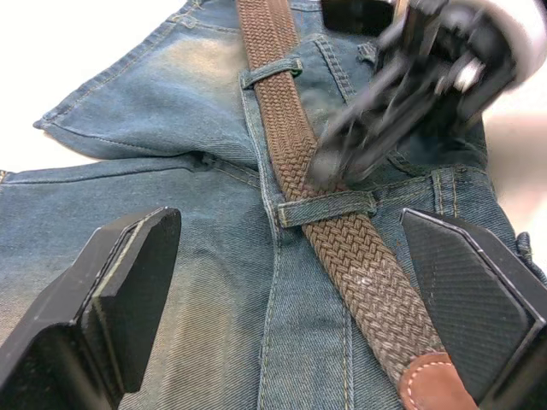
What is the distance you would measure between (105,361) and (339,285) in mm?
115

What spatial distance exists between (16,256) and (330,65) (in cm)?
23.4

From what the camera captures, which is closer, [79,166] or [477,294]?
[477,294]

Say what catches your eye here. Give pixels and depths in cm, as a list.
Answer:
- braided belt (308, 184): 17.9 cm

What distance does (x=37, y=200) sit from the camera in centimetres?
21.2

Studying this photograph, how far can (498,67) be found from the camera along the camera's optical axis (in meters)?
0.137

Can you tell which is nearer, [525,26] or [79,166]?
[525,26]

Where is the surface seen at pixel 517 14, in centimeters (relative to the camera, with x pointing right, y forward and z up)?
(9.4, 12.8, 7.3)

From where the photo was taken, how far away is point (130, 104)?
0.244 meters

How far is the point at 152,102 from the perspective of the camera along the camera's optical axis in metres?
0.237

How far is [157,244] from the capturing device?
7.9cm

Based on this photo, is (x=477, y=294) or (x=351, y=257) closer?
(x=477, y=294)

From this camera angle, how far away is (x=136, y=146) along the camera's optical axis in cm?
21.7

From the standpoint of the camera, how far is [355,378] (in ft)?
0.451

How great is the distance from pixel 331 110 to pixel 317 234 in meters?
0.092

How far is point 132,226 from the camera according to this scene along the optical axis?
75 mm

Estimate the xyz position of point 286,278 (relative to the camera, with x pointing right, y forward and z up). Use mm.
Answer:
(7, 168, -37)

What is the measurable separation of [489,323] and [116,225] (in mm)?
81
